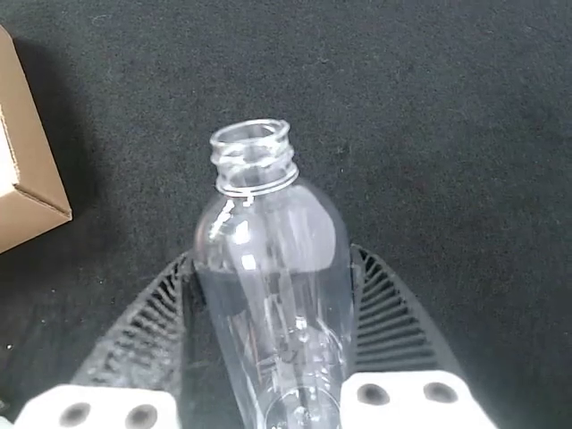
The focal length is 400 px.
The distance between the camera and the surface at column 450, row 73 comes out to 24.8 centimeters.
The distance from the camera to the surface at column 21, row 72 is 26.8 centimeters.
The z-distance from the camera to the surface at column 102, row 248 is 23.5 centimeters.
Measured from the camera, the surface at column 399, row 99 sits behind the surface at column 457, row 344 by 4.4 centimeters.
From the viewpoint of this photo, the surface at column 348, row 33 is 26.5 centimeters away.
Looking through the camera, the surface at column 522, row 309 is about 20.4 centimeters away.
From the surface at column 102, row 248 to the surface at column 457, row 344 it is 19.9 centimeters.
